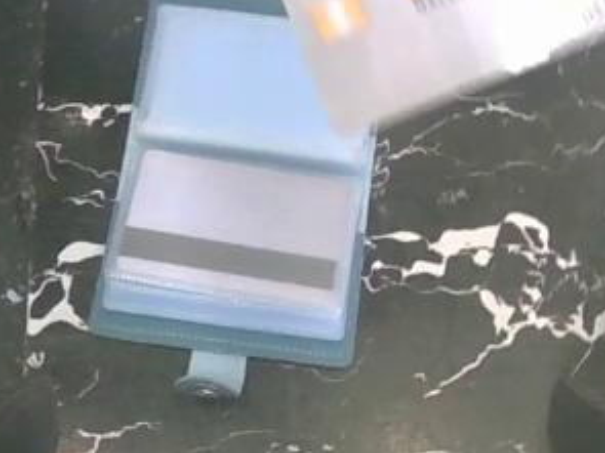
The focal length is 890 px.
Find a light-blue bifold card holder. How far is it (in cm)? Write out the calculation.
Location: (236, 242)
Edge pixels: (123, 174), (365, 218)
Size in pixels = √((365 - 123)² + (218 - 174)²) = 246 px
Actual size ≈ 10.1 cm
Distance from the camera = focal length · actual size / size in pixels = 890 · 10.1 / 246 = 36.5 cm
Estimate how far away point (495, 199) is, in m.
0.380
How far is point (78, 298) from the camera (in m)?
0.357
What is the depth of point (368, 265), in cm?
36.8
